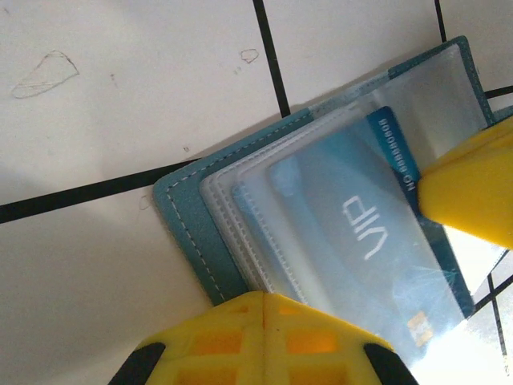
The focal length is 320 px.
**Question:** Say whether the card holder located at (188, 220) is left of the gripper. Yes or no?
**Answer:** yes

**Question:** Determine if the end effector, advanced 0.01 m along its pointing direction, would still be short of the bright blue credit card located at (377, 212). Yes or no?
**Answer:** yes

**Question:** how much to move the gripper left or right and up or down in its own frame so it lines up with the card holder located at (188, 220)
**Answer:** To center the card holder located at (188, 220) on the tool axis, the gripper moves 20 mm left and 27 mm up.

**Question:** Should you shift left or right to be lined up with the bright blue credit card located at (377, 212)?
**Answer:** It's right for the bright blue credit card located at (377, 212).

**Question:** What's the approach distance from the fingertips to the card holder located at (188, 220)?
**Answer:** Around 6 mm to go.

